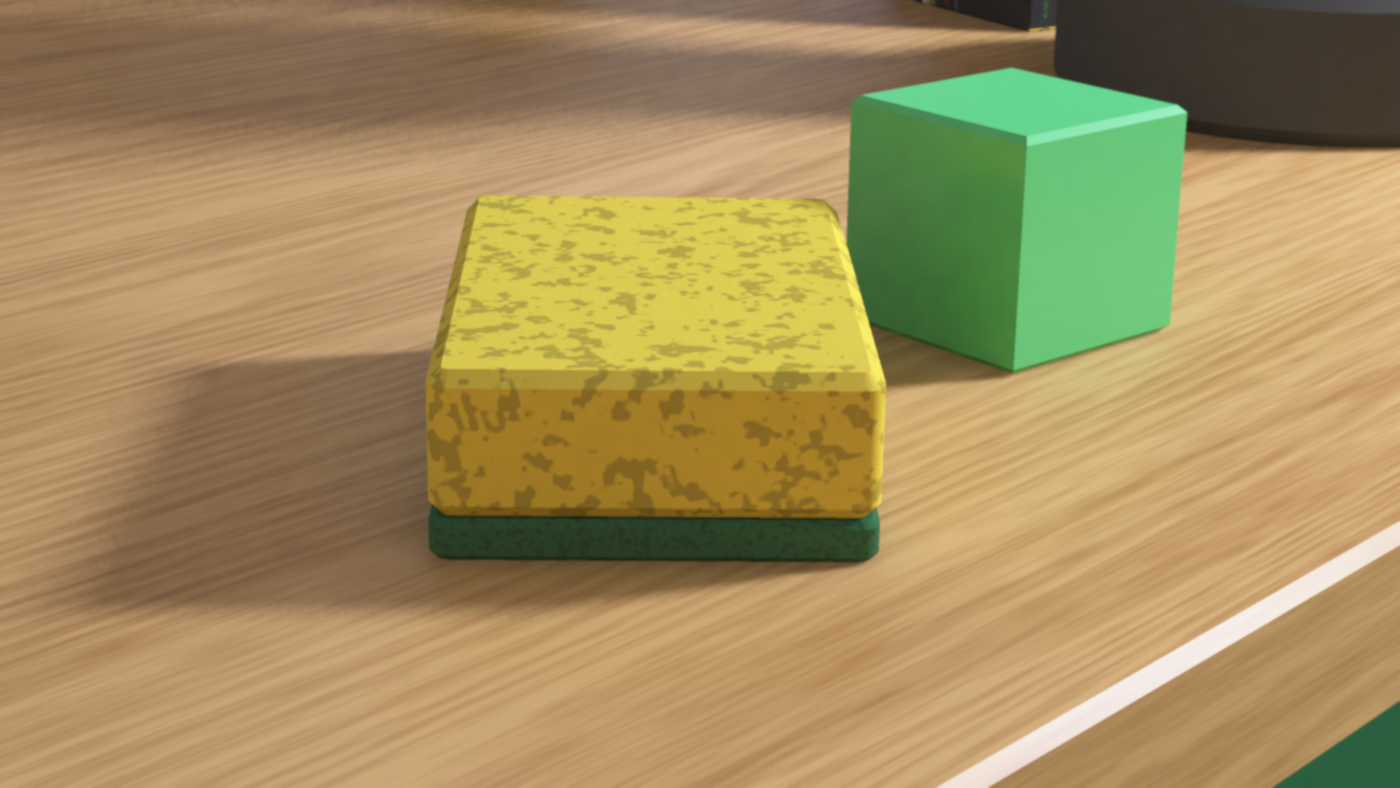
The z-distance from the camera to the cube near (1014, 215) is 41 cm.
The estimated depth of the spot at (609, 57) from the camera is 65 cm.
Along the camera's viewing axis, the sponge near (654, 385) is 33 cm out.
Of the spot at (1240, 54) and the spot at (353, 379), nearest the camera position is the spot at (353, 379).
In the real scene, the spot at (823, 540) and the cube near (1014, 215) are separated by 9 cm, point to point.
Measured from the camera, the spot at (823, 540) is 34 cm away.
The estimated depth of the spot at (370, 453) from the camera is 38 cm.
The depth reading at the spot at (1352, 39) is 56 cm.
